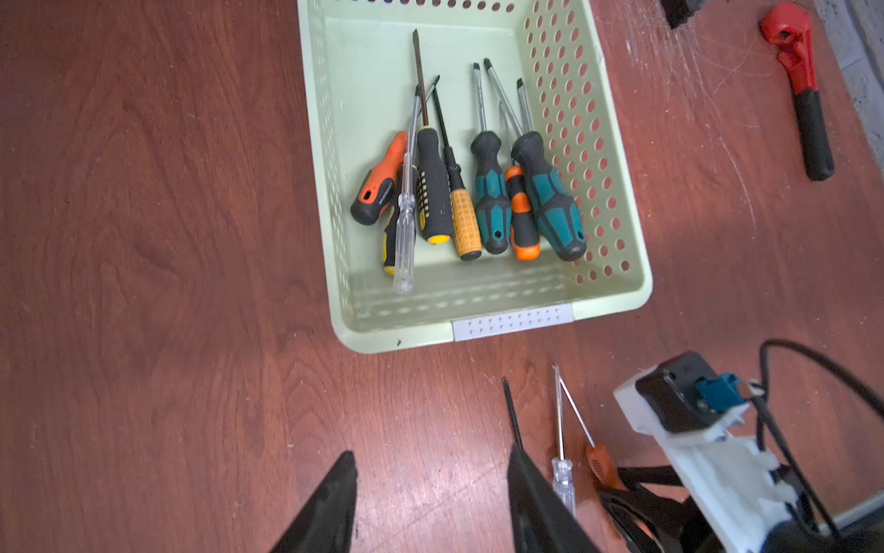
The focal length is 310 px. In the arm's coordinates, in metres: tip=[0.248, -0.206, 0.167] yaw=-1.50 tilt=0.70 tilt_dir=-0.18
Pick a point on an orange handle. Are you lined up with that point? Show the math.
Orange handle: pixel (598, 467)
Spot straight below the gripper: (396, 391)
Offset right in the picture: about 0.166 m
Offset up in the picture: about -0.059 m
Picture right, in the arm's axes = (cos(yaw), sin(yaw)) = (cos(-1.50), sin(-1.50)) = (0.071, -0.997)
Picture up, in the arm's axes = (-sin(yaw), cos(yaw)) = (0.997, 0.071)
Move = offset right * picture right + offset up * picture up = 0.166 * (0.071, -0.997) + (-0.059) * (0.997, 0.071) = (-0.047, -0.170) m
Target = tip + move = (0.248, -0.206) + (-0.047, -0.170) = (0.201, -0.376) m
Length of the move = sqrt((-0.047)^2 + (-0.170)^2) = 0.176 m
Lined up (within 0.02 m)? 0.176 >= 0.02, so no
